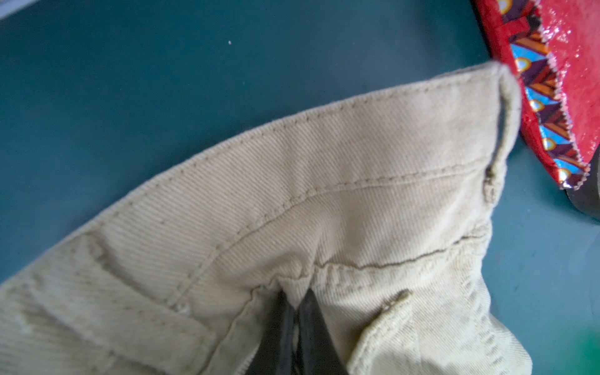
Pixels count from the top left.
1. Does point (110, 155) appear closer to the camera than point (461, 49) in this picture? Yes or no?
Yes
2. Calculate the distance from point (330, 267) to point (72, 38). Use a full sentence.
The vector from point (330, 267) to point (72, 38) has a length of 123 mm.
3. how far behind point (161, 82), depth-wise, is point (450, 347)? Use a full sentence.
Point (450, 347) is farther from the camera than point (161, 82) by 45 mm.
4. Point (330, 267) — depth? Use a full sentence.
Measured from the camera, point (330, 267) is 97 mm away.
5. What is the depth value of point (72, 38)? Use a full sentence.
The distance between the lens and point (72, 38) is 68 mm.
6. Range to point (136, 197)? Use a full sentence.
The depth of point (136, 197) is 75 mm.
